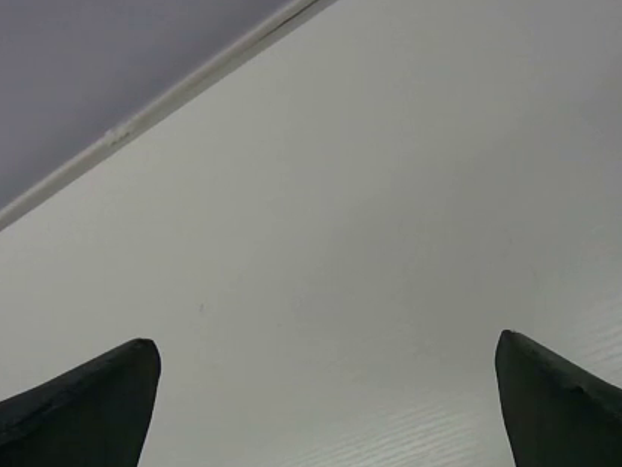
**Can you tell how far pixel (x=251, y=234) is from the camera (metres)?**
0.484 m.

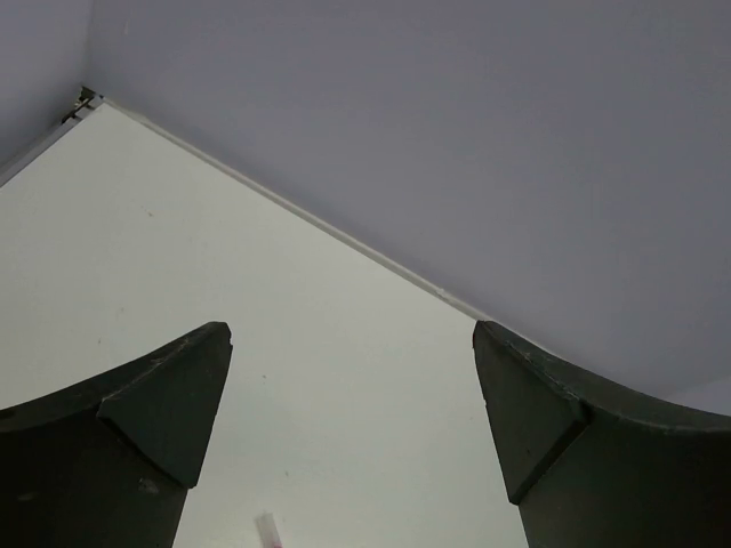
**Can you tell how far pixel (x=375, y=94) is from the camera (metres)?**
0.561 m.

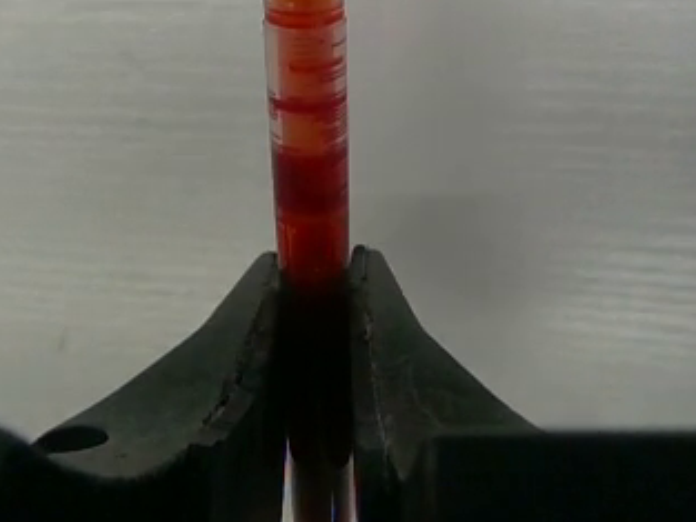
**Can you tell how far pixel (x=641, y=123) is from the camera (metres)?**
0.173 m.

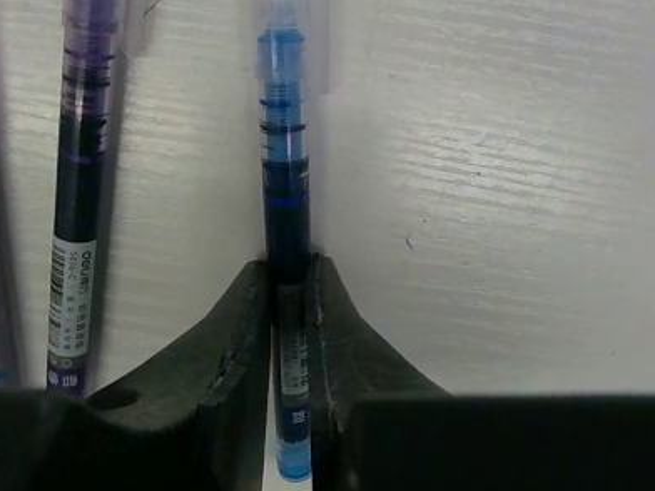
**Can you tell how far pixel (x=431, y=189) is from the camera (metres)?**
0.141 m.

